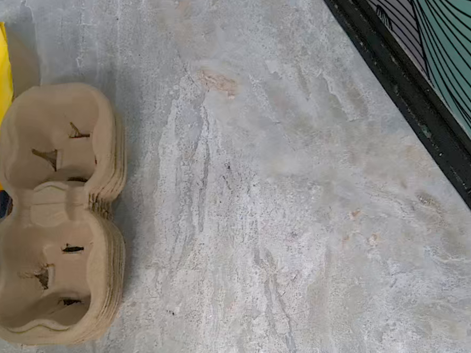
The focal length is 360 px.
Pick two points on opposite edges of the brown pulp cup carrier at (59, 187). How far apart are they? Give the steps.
Physical size ≈ 21.5 cm
Edge pixels: (50, 343), (66, 84)
Size in pixels = √((66 − 50)² + (343 − 84)²) = 259 px
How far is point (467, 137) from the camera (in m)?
0.388
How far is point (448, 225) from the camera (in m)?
0.360
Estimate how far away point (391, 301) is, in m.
0.346
